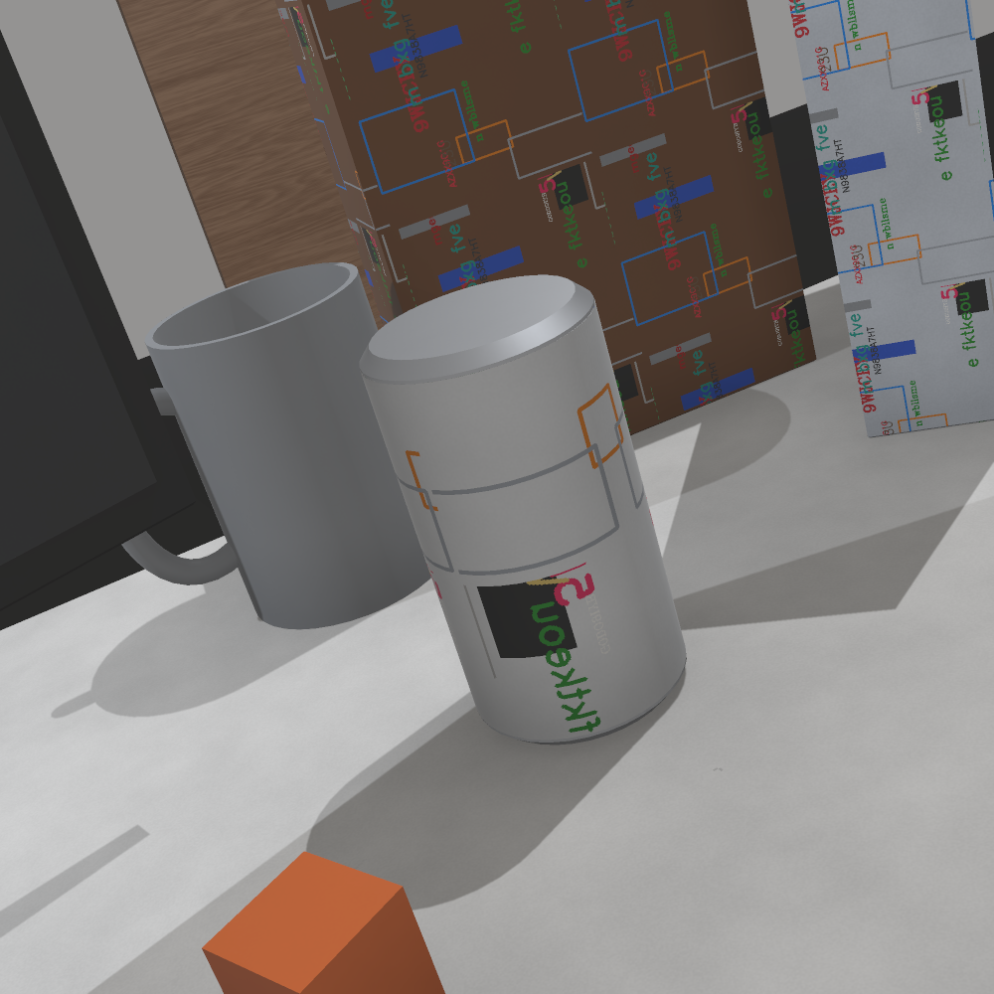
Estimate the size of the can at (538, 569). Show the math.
True size: about 13.2 cm
Edge pixels: (465, 289), (584, 741)
Size in the image = sqrt((584 - 465)^2 + (741 - 289)^2) = 467 px
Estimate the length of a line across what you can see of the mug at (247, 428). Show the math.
True size: about 13.2 cm
Edge pixels: (218, 292), (291, 628)
Size in the image = sqrt((291 - 218)^2 + (628 - 292)^2) = 344 px
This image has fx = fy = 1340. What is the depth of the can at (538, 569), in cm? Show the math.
Depth = focal length * true size / size in the image = 1340 * 13.2 / 467 = 37.9 cm
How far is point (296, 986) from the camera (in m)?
0.277
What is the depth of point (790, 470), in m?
0.500
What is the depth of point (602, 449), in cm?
35.4
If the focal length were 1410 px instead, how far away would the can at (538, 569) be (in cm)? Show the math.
Depth = focal length * true size / size in the image = 1410 * 13.2 / 467 = 39.9 cm
